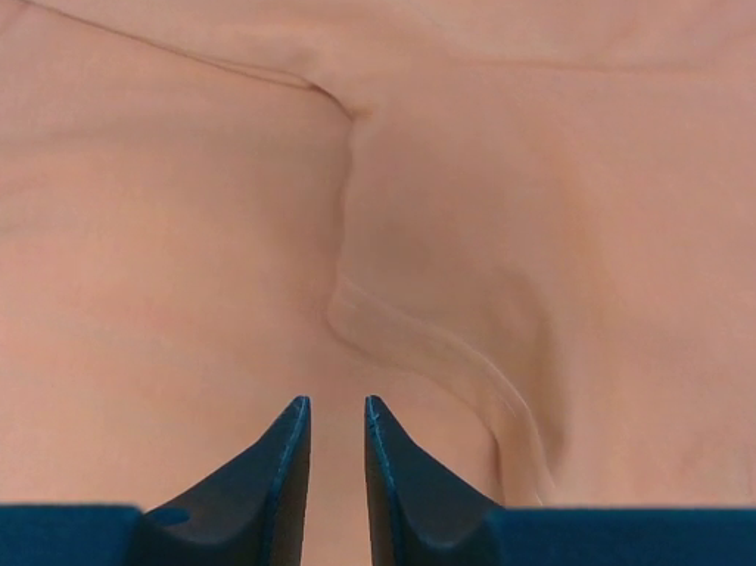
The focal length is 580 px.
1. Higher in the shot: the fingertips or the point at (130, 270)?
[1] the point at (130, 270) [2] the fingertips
[1]
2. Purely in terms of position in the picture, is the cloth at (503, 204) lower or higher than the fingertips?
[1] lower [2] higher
[2]
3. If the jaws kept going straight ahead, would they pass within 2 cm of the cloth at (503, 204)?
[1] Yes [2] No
[2]
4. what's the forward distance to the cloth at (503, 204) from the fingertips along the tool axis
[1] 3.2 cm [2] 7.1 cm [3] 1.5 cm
[2]
